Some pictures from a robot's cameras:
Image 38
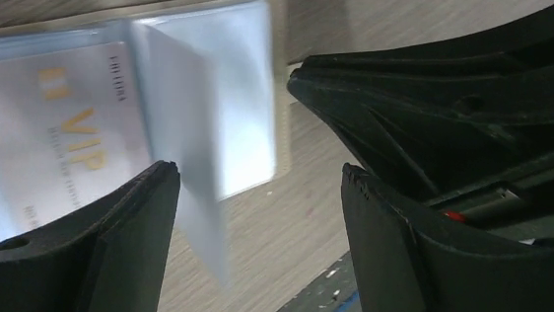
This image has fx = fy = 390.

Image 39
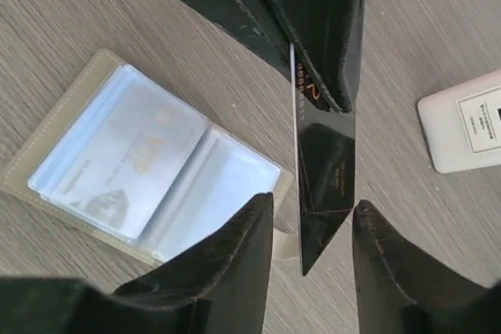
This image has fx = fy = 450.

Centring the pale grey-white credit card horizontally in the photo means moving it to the right.
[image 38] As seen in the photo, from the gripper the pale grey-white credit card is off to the left.
